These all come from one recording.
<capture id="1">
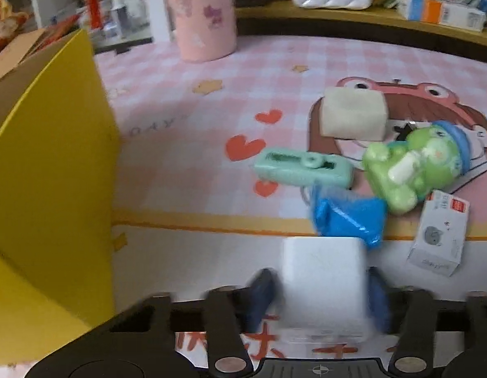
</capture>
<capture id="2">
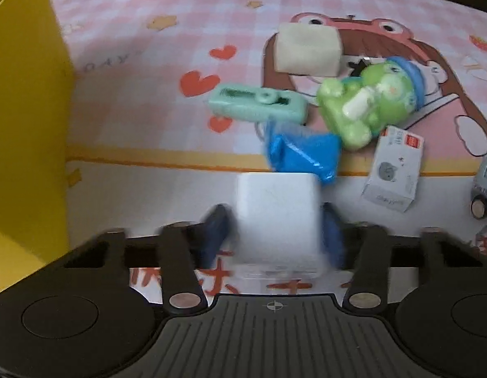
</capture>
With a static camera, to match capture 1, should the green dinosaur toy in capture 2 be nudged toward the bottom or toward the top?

Toward the bottom

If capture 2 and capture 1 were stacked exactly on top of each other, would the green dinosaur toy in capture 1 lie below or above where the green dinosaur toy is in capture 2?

Below

